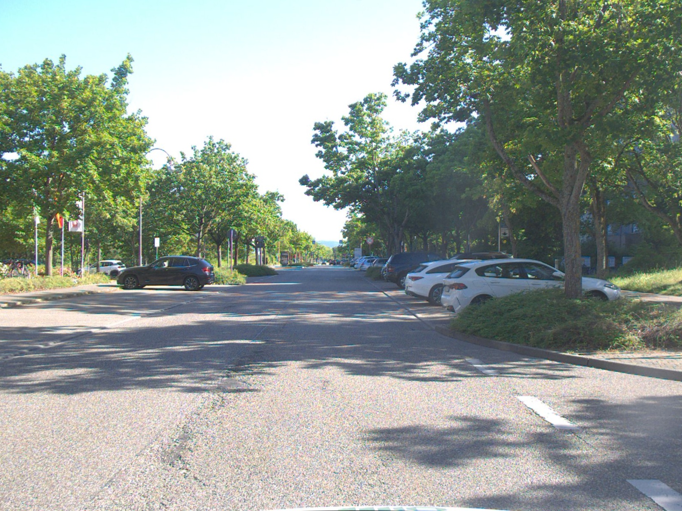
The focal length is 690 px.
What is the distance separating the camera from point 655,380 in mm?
9025

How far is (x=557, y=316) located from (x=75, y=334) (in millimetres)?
9705

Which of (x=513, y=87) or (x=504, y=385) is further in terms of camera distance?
(x=513, y=87)

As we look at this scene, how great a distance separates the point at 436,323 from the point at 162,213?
146ft

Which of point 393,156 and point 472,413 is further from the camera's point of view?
point 393,156

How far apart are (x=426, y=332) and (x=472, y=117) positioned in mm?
4617

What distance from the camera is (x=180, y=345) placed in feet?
40.5

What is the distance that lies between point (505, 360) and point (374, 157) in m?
40.0

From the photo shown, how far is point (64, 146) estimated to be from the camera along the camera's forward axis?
90.0 feet

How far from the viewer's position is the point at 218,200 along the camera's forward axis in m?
62.8

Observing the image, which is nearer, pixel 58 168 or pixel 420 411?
pixel 420 411

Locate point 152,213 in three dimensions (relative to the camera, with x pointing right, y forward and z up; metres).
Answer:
(-16.64, 61.31, 3.57)

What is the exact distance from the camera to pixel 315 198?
48622 mm

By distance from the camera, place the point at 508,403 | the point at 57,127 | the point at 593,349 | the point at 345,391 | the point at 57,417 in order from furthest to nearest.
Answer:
the point at 57,127
the point at 593,349
the point at 345,391
the point at 508,403
the point at 57,417

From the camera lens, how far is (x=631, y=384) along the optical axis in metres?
8.74

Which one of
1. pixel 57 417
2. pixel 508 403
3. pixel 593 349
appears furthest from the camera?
pixel 593 349

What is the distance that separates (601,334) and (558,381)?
9.64 ft

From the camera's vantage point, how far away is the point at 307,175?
4794 cm

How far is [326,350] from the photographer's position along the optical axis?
1175cm

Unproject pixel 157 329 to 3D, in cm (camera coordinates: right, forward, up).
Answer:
(-413, 1560, -159)

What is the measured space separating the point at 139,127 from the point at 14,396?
26.2 meters

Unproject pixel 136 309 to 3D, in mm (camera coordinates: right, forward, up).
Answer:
(-6151, 20888, -1564)

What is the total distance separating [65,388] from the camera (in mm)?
8392
